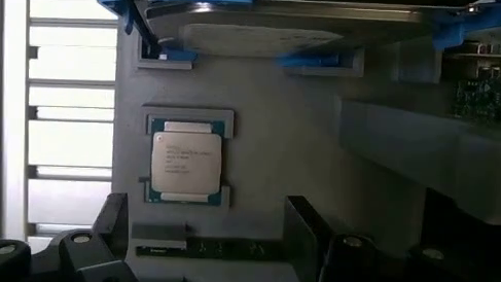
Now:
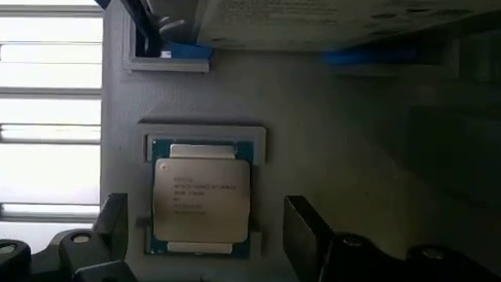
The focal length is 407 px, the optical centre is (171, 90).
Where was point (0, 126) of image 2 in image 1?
[37, 107]
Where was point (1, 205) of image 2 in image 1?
[38, 167]
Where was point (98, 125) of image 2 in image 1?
[112, 108]
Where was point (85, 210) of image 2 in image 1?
[100, 172]
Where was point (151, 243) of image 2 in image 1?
[149, 194]
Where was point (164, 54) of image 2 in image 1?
[161, 56]
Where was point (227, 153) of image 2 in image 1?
[206, 129]
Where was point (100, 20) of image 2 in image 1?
[115, 30]
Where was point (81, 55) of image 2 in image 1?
[101, 55]
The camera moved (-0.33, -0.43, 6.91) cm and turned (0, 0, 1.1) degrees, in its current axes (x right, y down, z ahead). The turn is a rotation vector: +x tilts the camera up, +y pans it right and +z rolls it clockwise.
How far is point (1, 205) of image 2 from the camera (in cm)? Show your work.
Match in image 1: (38, 167)
Lens distortion: small
With the camera's turn undone = (38, 167) rotated by (0, 0, -1.1) degrees = (40, 170)
Parallax in x = 40 - 1 = 39 px
Pixels from centre = 40 - 171 = -131 px
Depth = (focal length · move right - pixels from centre · move ahead) / parallax = (407 · (-0.33) - (-131) · 6.91) / 39 = (-134.31 - (-905.21)) / 39 = 770.9 / 39 = 19.8 cm
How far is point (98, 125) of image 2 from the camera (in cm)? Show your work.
Match in image 1: (112, 108)
Lens distortion: small
With the camera's turn undone = (112, 108) rotated by (0, 0, -1.1) degrees = (112, 109)
Parallax in y = 109 - 125 = -16 px
Pixels from centre = 109 - 90 = 19 px
Depth = (focal length · move down - pixels from centre · move ahead) / parallax = (407 · (-0.43) - 19 · 6.91) / (-16) = (-175.01 - 131.29) / (-16) = -306.3 / (-16) = 19.1 cm
